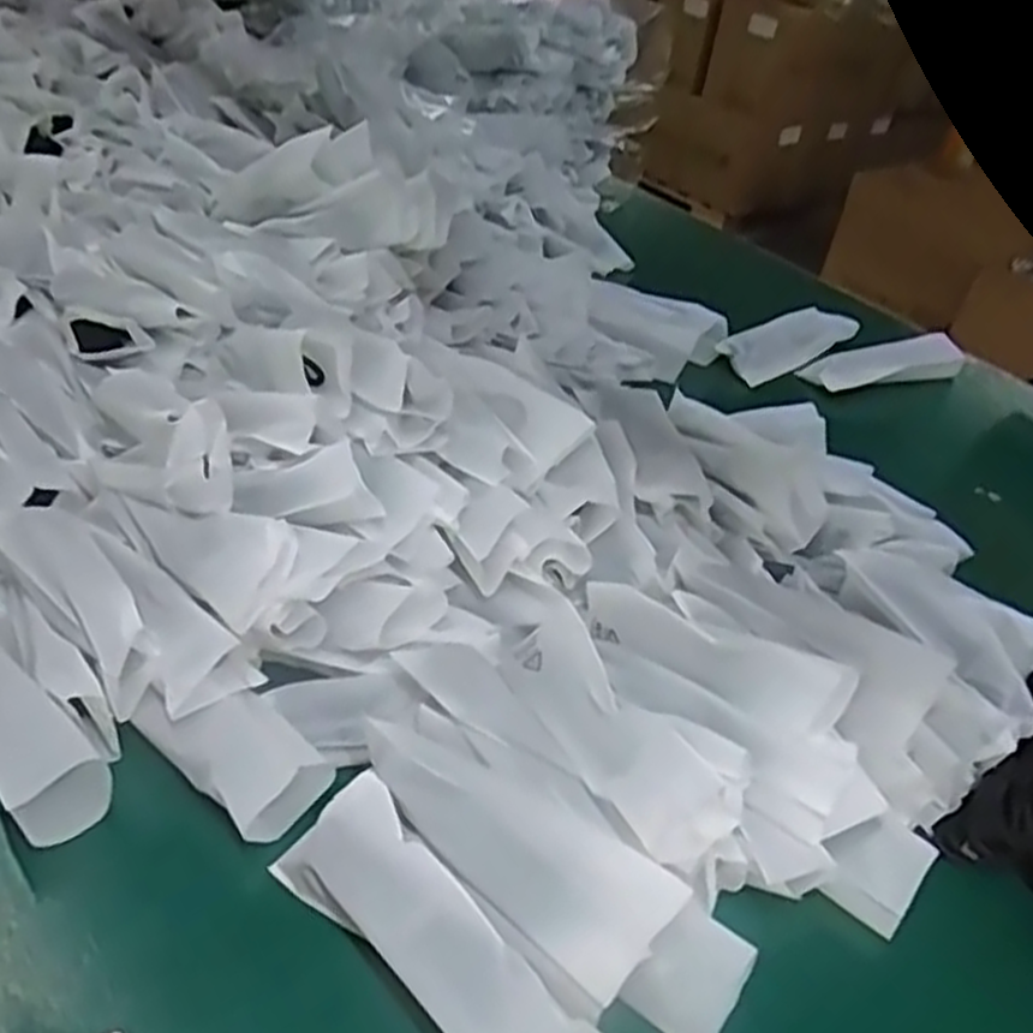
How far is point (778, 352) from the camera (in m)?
0.878
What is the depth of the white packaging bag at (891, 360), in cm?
87.9
